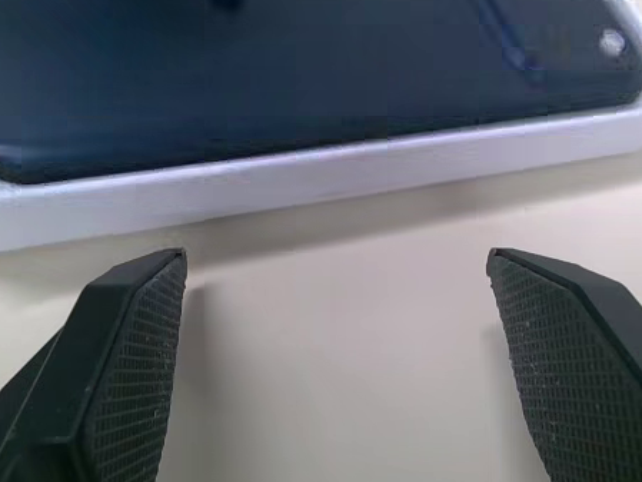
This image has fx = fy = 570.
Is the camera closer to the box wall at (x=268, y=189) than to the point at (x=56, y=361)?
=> Nope
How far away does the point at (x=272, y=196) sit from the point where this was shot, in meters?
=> 0.117 m
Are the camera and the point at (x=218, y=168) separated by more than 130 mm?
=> Nope
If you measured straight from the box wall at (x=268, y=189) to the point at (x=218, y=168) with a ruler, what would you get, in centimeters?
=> 1.5 cm
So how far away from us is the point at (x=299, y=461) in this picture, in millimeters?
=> 100 mm
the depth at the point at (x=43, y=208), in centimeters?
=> 9.3 cm
